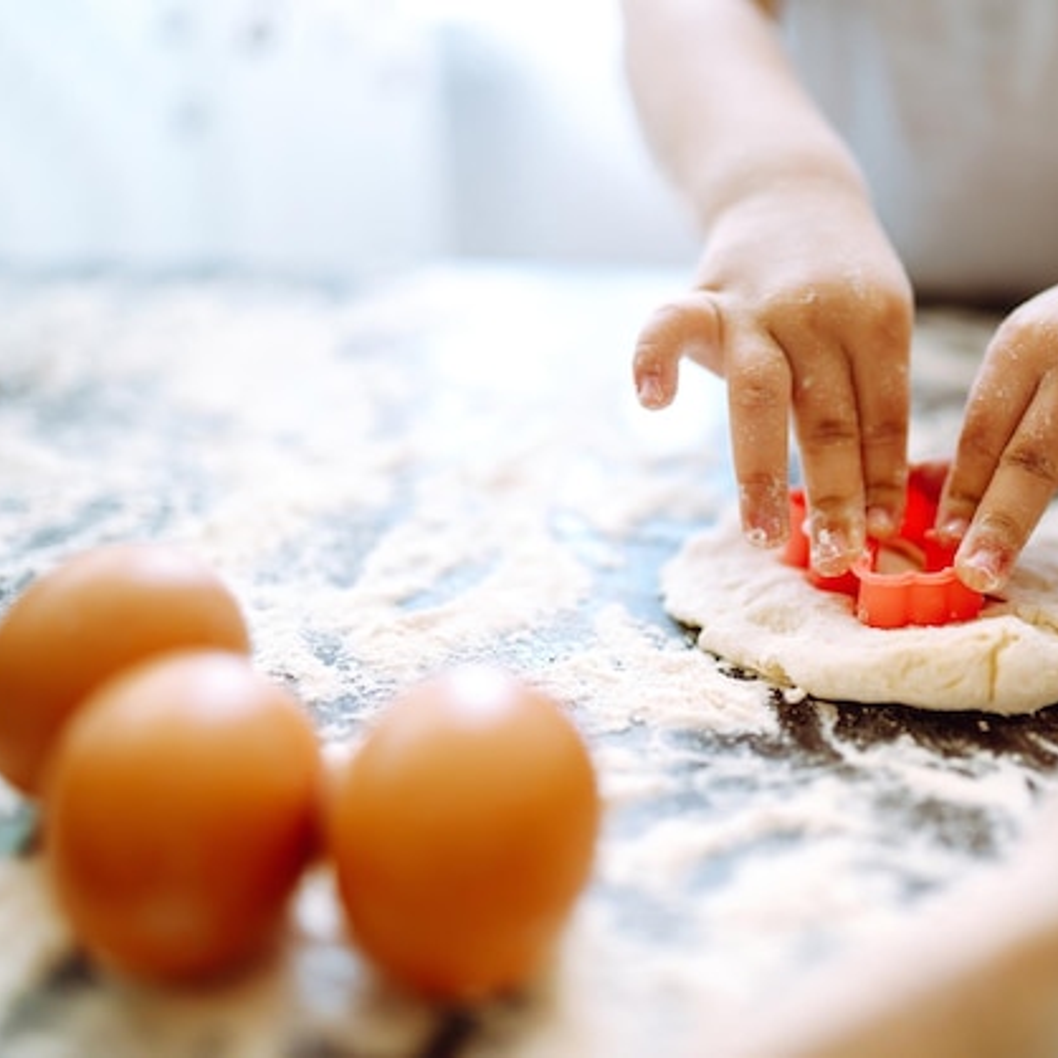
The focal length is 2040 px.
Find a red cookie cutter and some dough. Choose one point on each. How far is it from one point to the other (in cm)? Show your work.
Red cookie cutter: pixel (894, 568), depth ≈ 64.2 cm
Dough: pixel (899, 656), depth ≈ 57.7 cm
Difference in the image plane ≈ 2.4 cm
Depth difference = 64.2 - 57.7 = 6.5 cm
Distance = √(difference in the image plane² + depth difference²) = √(2.4² + 6.5²) = 6.9 cm
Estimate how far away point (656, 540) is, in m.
0.694
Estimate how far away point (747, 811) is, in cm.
53.3
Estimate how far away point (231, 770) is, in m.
0.460
